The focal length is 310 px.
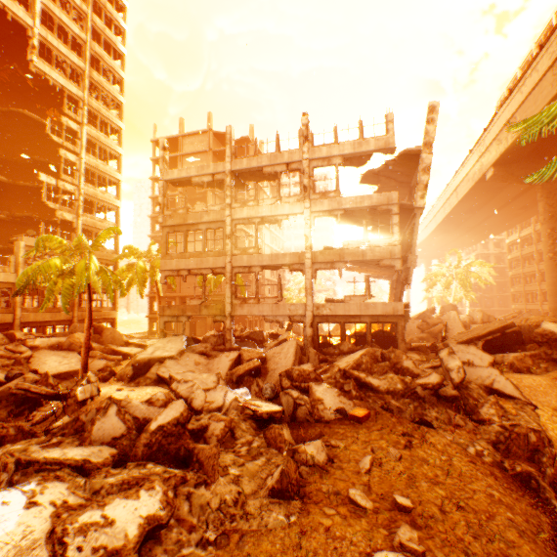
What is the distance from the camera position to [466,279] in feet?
145

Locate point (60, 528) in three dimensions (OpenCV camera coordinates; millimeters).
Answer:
(-2957, 3370, 4203)

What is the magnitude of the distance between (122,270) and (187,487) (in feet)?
91.8

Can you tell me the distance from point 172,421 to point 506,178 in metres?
32.6

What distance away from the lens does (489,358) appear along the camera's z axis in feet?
40.8

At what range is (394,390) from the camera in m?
10.2

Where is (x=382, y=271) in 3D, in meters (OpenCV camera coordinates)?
(7.88, -0.58, 23.94)

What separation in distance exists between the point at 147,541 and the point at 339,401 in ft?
20.7

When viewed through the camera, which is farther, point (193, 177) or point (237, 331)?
point (237, 331)

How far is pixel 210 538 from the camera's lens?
4.83 m

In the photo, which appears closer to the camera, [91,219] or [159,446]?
[159,446]

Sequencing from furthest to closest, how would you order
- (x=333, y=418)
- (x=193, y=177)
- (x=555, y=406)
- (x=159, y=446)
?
(x=193, y=177)
(x=555, y=406)
(x=333, y=418)
(x=159, y=446)

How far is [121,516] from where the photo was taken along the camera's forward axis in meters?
4.62

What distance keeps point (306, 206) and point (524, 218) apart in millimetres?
42189

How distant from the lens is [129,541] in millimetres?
4333

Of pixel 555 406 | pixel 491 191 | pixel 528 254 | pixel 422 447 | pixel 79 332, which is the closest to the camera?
pixel 422 447

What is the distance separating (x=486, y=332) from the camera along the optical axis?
15.2m

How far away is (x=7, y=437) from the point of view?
7.05 metres

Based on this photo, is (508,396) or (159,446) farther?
(508,396)

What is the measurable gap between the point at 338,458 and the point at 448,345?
8.81 m

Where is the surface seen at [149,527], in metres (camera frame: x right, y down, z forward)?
(-1.91, 3.69, 4.65)

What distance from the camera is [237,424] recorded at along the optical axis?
8051 millimetres

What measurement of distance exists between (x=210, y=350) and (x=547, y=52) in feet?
85.0
